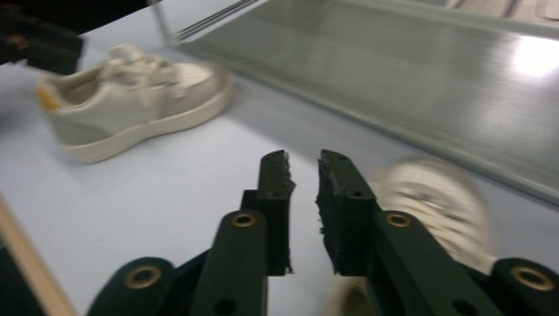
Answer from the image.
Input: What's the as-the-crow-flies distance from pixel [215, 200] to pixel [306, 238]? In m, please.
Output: Around 0.075 m, point to point.
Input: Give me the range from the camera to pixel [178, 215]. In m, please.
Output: I'd say 0.214 m.
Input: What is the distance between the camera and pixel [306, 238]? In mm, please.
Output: That's 194 mm.
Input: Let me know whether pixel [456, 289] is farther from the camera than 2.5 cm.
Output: yes
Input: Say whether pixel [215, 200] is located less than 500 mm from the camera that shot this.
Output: yes
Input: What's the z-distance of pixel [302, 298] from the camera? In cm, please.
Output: Looks like 17.0 cm.
